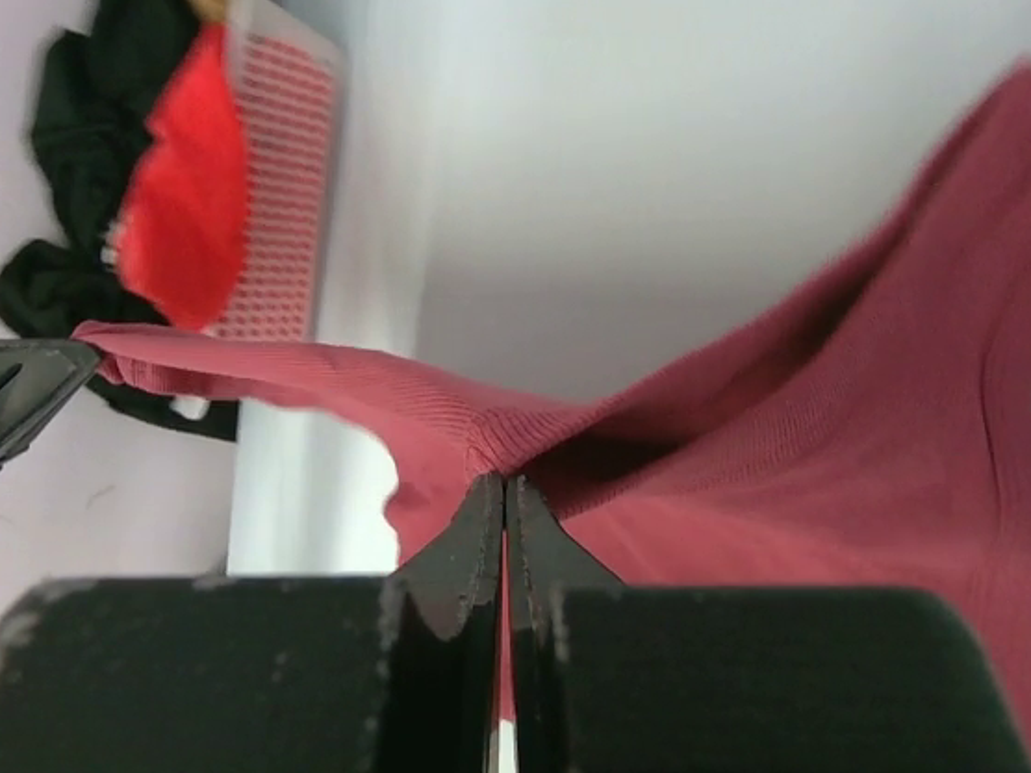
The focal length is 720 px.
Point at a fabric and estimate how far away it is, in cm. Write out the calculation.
Location: (182, 223)
Edge pixels: (138, 166), (247, 186)
Apparent span = sqrt((247 - 138)**2 + (186 - 166)**2) = 111 px
Physical span ~ 7.4 cm
Depth = focal length * physical span / apparent span = 720 * 7.4 / 111 = 48.0 cm
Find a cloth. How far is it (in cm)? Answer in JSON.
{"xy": [855, 442], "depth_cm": 25.5}
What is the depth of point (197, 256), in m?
0.510
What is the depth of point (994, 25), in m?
0.258
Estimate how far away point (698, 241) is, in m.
0.351
